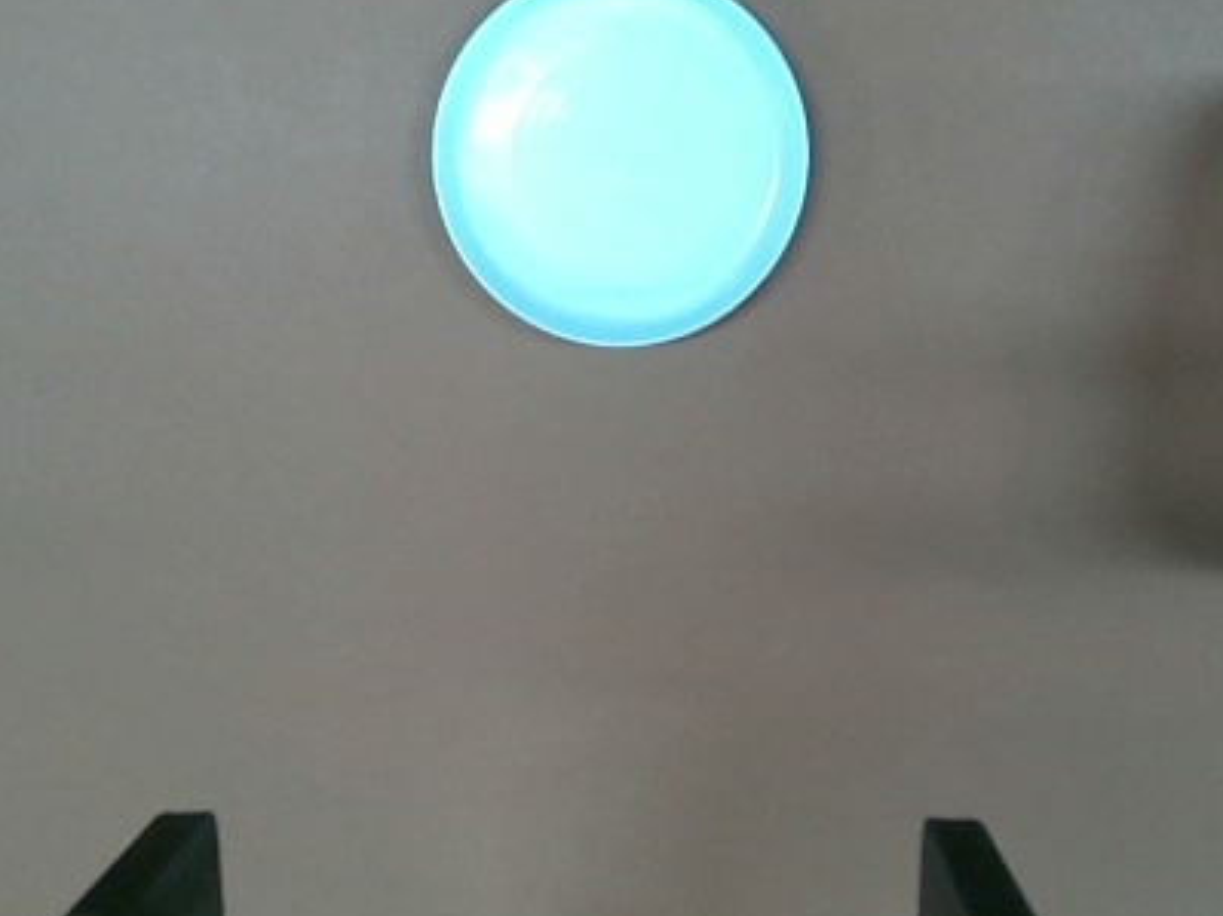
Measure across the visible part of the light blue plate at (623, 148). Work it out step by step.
Physical size: about 18.5 cm
Edge pixels: (433, 154), (807, 154)
Apparent size = 807 - 433 = 374 px
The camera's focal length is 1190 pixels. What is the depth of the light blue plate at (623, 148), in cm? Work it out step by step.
Depth = focal length * physical size / apparent size = 1190 * 18.5 / 374 = 58.9 cm
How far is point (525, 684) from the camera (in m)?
0.66
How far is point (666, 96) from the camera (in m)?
0.59
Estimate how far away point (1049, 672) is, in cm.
64.9
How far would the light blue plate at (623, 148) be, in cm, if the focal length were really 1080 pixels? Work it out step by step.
Depth = focal length * physical size / apparent size = 1080 * 18.5 / 374 = 53.4 cm
